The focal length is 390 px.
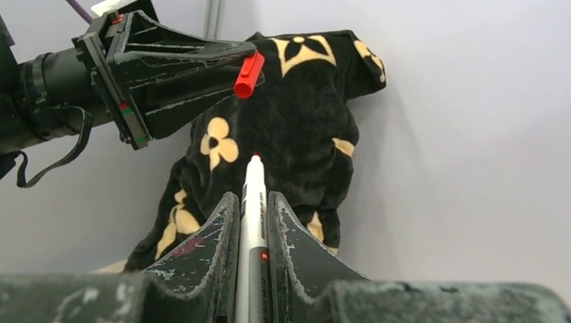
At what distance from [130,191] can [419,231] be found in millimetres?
616

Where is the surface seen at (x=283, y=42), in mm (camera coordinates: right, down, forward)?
(-4, -220, 718)

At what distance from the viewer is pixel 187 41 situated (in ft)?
0.86

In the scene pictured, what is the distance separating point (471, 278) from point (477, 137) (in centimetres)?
25.8

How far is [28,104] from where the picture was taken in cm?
25.0

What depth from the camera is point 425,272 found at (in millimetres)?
776

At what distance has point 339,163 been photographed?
2.358 feet

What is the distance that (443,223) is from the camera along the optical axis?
0.75m

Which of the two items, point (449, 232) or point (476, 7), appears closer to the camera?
point (476, 7)

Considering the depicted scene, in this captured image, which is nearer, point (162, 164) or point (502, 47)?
point (502, 47)

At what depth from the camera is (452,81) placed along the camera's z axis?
0.72m

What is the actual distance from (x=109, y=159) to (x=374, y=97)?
0.56 m

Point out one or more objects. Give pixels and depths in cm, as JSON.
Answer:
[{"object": "marker", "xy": [252, 208], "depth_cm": 12.2}]

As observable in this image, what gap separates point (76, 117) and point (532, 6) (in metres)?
0.70

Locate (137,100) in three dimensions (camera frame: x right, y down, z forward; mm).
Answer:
(-93, -38, 242)

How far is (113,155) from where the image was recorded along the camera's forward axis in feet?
2.62

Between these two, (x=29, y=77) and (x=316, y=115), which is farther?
(x=316, y=115)

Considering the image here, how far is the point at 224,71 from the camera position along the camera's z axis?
0.799ft
